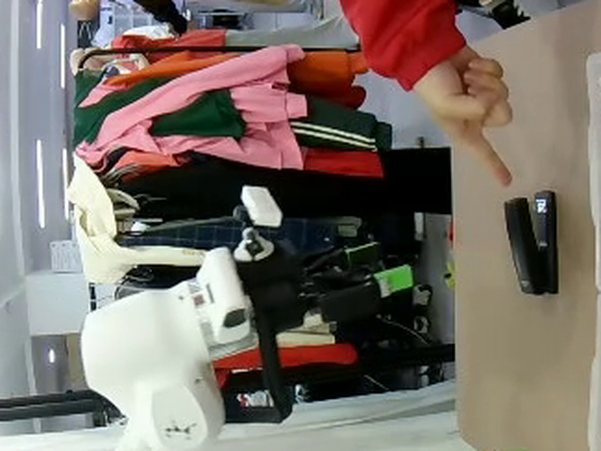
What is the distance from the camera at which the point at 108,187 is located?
1.876 m

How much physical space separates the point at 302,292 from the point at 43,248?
522.3 cm

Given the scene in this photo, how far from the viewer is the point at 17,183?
5.161m

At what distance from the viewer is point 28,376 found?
16.592ft

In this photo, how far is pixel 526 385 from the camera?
809 mm

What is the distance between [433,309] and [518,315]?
7.982 feet

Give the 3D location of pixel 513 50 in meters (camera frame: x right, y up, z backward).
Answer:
(0.267, 0.224, -0.804)

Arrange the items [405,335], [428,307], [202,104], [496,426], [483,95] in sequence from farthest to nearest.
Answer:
[428,307], [405,335], [202,104], [496,426], [483,95]

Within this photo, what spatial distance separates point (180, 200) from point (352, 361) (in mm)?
732

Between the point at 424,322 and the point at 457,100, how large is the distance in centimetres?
281.6

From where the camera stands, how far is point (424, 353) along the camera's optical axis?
2.368 m

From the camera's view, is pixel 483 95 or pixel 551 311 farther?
pixel 551 311

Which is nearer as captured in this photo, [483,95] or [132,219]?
[483,95]

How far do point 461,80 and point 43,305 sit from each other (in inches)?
206.40

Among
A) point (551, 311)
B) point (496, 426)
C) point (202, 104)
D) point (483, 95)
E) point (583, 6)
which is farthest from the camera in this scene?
point (202, 104)

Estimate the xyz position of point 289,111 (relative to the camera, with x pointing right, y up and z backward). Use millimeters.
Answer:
(-30, 312, -1824)

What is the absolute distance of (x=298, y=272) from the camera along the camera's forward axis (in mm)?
670

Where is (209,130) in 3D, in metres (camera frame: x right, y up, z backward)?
(-0.247, 0.262, -1.816)

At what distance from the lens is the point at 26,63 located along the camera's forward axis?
5.320 m

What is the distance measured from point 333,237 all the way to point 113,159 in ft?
2.238

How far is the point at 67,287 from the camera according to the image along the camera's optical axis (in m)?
5.302

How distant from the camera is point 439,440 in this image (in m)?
1.982

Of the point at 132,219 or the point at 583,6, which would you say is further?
the point at 132,219
